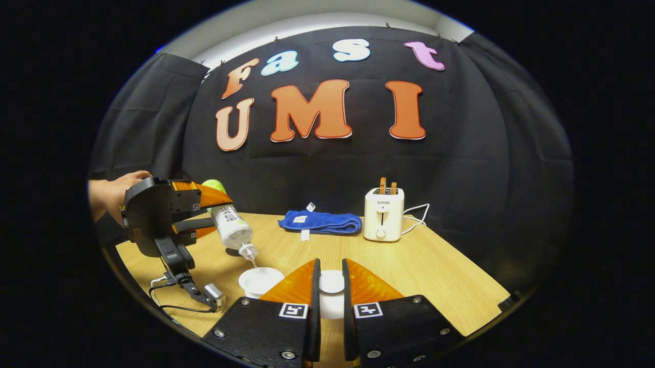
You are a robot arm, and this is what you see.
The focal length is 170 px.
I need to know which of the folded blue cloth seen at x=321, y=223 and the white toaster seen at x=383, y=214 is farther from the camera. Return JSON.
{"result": "folded blue cloth"}

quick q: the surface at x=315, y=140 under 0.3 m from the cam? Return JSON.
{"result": false}

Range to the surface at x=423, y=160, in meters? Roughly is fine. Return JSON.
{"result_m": 0.54}

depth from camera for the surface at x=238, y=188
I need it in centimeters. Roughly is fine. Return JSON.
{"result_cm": 76}

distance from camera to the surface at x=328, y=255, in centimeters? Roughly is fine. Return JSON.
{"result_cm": 40}

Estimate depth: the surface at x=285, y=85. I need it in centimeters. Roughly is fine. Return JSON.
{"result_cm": 60}

